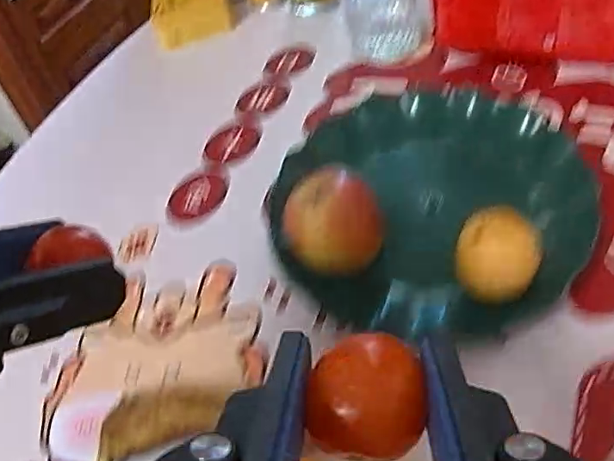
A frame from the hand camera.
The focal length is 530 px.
<question>Relative to the blushed apple, is the green plate located at (543, 133) on the left or the right in the image?
[A] right [B] left</question>
<answer>A</answer>
<question>Imagine someone sliding the blushed apple over to the yellow orange located at (496, 253). Right or left, in the image?
[A] right [B] left</question>
<answer>A</answer>
<question>If the blushed apple were slid to the green plate located at (543, 133), which way would it move in the image, down or up?
[A] up [B] down</question>
<answer>A</answer>
